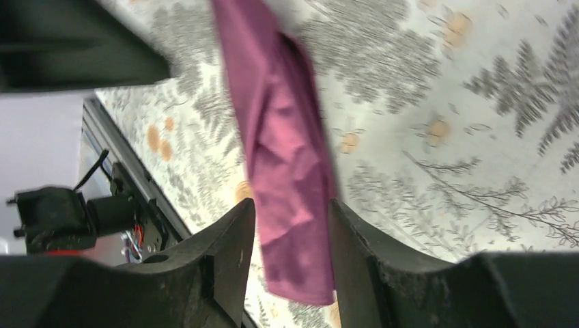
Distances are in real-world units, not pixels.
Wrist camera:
Straight-line distance, the spot at 366,32 to the spot at 41,97: 65.7 cm.
The range offset of the spot at 0,151 beyond the spot at 428,142 is 39.5 cm.
By my estimate, the spot at 31,132 is 59.5 cm from the camera.
Measured from the camera, the closer of the spot at 557,67 and the spot at 540,282 is the spot at 540,282.
Depth comparison of the spot at 366,32 and the spot at 41,97: the farther is the spot at 41,97.
